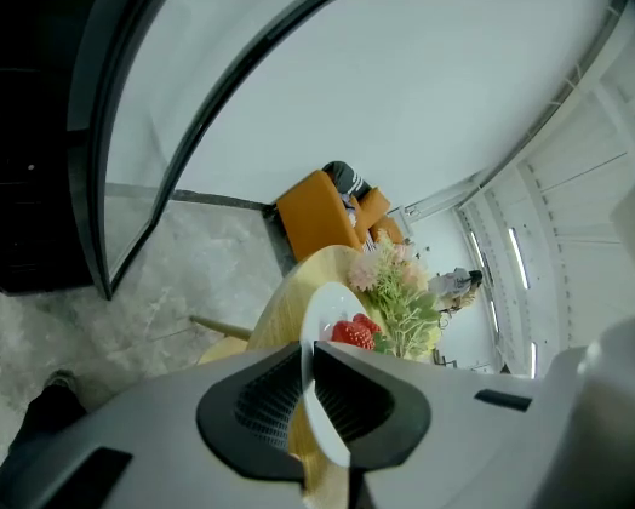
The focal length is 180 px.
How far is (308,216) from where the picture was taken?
1.049 metres

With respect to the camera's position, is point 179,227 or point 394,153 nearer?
point 179,227

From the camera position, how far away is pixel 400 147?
1.046m

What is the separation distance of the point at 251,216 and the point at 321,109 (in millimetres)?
733

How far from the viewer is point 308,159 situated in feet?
2.861

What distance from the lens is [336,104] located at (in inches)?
23.31

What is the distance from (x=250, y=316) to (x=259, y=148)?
78.1cm

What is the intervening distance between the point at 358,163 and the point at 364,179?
279mm

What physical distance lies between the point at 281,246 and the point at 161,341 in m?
0.884

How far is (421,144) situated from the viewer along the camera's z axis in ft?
3.544

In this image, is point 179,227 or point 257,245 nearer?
point 179,227

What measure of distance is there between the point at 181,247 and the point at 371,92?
101.5 centimetres

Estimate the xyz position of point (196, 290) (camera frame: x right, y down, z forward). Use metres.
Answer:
(-0.510, 0.152, 0.678)

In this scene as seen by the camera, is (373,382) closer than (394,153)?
Yes

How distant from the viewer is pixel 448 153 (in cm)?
133.8

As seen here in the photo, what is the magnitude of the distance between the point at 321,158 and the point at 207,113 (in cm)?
67.4

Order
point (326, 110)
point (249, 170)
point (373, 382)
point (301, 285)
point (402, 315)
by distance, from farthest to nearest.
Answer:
point (249, 170) > point (326, 110) > point (402, 315) > point (301, 285) > point (373, 382)

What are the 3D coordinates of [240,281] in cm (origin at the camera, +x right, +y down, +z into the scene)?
(-39.3, 14.0, 88.2)

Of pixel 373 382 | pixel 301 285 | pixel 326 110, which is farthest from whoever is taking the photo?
pixel 326 110

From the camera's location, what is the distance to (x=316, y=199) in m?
1.012

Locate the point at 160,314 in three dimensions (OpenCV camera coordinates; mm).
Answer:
(-572, 221, 520)

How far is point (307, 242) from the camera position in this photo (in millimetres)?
1077

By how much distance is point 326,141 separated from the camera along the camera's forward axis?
30.88 inches
